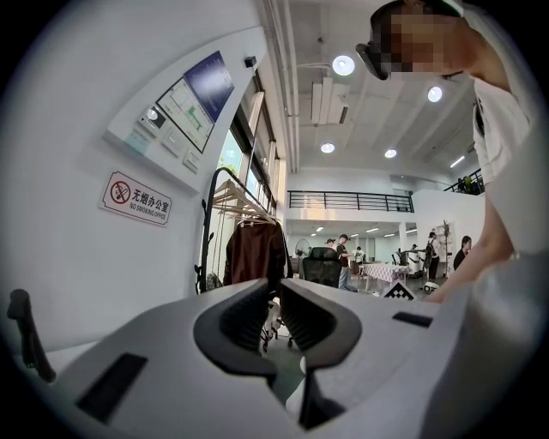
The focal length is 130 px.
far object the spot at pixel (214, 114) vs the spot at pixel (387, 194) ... The spot at pixel (387, 194).
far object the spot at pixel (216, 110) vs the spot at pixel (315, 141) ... The spot at pixel (315, 141).
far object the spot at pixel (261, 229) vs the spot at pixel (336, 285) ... The spot at pixel (336, 285).
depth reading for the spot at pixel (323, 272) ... 156cm.
